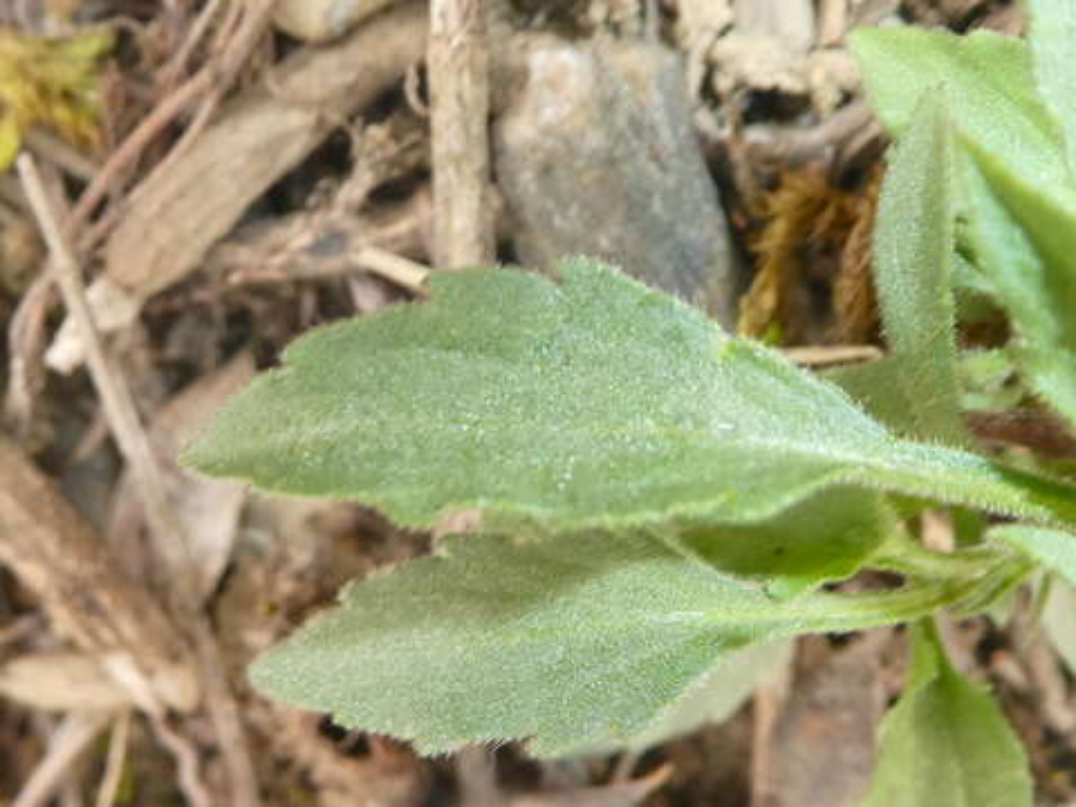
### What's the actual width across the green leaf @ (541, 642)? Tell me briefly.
Approximately 0.009 m.

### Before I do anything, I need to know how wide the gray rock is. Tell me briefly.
I'd estimate 0.011 m.

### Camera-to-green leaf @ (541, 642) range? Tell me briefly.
Around 0.085 m.

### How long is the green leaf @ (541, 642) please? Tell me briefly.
I make the green leaf @ (541, 642) about 0.032 m.

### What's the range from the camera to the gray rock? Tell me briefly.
Maybe 0.096 m.

